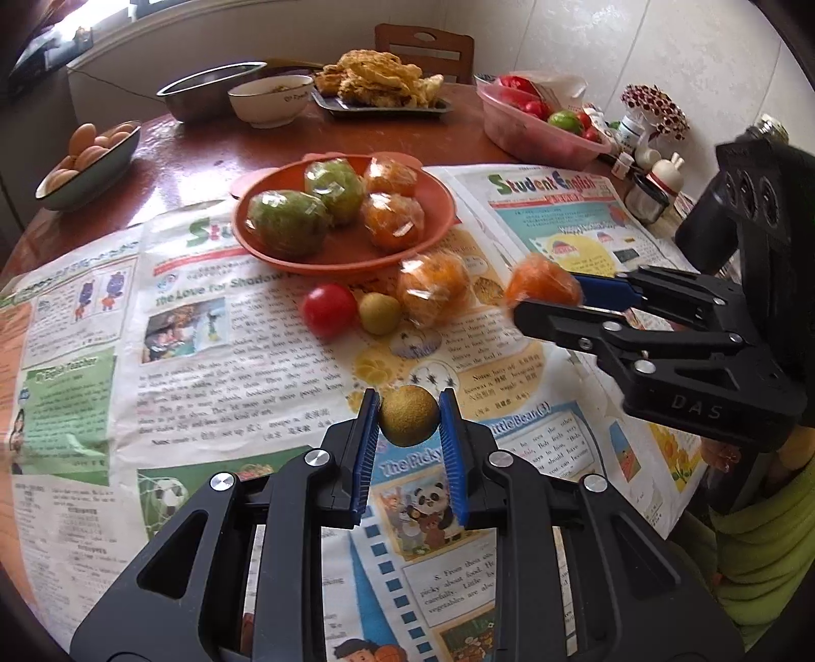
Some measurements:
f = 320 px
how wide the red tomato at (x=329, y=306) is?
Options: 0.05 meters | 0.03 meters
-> 0.03 meters
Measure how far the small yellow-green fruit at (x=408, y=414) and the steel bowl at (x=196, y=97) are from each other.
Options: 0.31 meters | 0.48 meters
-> 0.48 meters
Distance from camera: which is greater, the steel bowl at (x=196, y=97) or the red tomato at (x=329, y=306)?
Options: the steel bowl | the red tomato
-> the steel bowl
